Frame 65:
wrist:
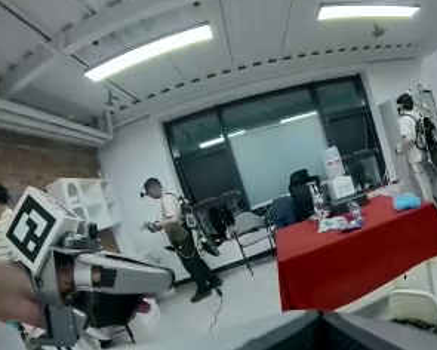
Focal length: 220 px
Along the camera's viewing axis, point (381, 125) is 3.1 m out.
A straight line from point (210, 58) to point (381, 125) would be 2.9 m long.
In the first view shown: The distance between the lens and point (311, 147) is 3.6 m.
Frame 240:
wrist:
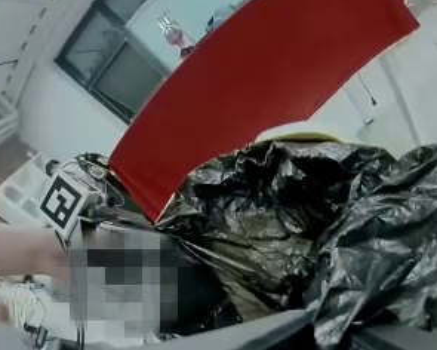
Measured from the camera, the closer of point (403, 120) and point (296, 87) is point (296, 87).
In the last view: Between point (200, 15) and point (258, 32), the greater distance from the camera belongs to point (200, 15).
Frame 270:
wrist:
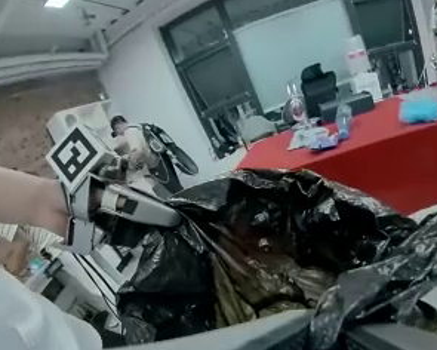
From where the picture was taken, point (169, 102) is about 3.5 m away.
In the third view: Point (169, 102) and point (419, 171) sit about 3.4 m from each other.
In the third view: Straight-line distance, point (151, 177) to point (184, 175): 0.7 m.
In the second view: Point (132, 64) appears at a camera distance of 3.2 m.
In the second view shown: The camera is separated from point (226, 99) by 0.5 m.
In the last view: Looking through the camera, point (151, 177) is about 3.1 m away.
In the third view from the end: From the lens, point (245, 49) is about 3.0 m away.
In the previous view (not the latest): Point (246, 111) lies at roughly 0.5 m from the camera.
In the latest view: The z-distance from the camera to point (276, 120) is 3.1 m.
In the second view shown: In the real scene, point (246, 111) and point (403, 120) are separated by 0.9 m, point to point.
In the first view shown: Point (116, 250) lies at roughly 3.4 m from the camera.
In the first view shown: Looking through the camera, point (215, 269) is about 3.5 m away.
